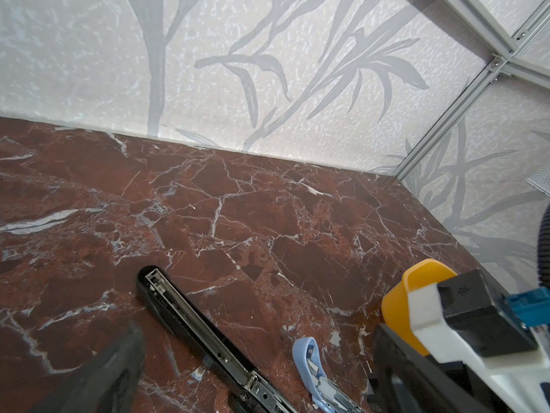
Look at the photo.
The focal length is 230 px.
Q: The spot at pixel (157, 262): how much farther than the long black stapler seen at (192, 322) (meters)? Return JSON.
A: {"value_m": 0.050}
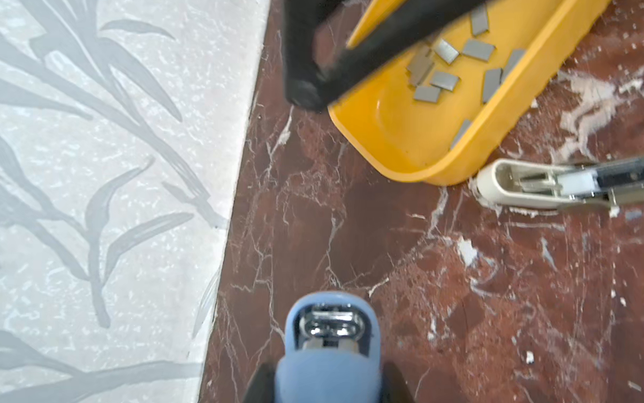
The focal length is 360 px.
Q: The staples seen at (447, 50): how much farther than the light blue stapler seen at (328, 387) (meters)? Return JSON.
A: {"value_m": 0.245}
